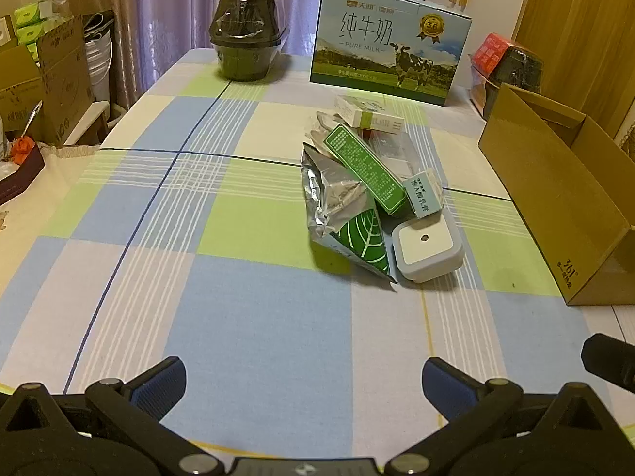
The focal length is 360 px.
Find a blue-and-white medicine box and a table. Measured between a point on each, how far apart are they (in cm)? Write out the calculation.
Blue-and-white medicine box: at (424, 192), depth ≈ 31.4 cm
Table: at (239, 274), depth ≈ 32.2 cm
Offset across the image ≈ 18.4 cm
Depth offset = 32.2 − 31.4 = 0.8 cm
Distance = √(offset across the image² + depth offset²) = √(18.4² + 0.8²) = 18.4 cm
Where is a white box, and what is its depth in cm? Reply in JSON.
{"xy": [372, 117], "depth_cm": 43.2}
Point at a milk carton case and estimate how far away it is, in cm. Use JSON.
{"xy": [389, 44], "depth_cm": 54.6}
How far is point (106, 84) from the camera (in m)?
1.260
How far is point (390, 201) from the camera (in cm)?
35.4
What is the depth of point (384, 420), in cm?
25.0
